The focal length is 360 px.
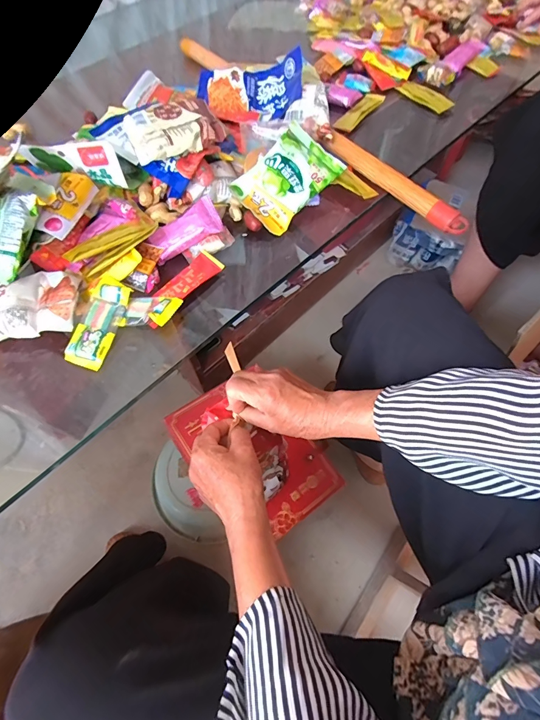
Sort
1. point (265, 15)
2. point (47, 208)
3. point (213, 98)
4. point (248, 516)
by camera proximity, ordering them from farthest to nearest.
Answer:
1. point (265, 15)
2. point (213, 98)
3. point (47, 208)
4. point (248, 516)

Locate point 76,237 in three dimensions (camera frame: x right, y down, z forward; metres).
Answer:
(-0.229, -0.145, 0.427)

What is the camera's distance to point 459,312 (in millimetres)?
380

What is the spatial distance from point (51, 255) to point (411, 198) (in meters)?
0.432

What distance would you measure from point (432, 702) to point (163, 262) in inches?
18.99

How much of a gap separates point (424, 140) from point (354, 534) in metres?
1.009

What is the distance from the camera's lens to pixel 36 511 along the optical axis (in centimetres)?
74.8

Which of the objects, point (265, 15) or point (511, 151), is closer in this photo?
point (511, 151)

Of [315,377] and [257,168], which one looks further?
[315,377]

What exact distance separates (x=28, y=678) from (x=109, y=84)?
3.463ft

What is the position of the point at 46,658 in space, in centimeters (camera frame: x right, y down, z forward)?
(-15.5, 20.7, 25.0)

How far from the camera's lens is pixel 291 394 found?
0.395m

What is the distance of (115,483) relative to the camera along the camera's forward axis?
0.768 m

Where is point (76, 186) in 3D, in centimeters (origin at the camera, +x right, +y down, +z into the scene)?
(-22.0, -19.7, 41.0)

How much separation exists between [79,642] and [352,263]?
98.6cm

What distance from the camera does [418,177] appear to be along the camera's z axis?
1.083 meters

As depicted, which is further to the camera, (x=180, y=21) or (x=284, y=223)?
(x=180, y=21)

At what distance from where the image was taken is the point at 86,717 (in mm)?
231

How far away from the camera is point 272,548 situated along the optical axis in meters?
0.317

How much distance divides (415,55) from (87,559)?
108.7 cm

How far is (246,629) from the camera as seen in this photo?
272 millimetres

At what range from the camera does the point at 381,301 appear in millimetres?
419

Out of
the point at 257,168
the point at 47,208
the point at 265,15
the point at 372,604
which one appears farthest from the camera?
the point at 265,15
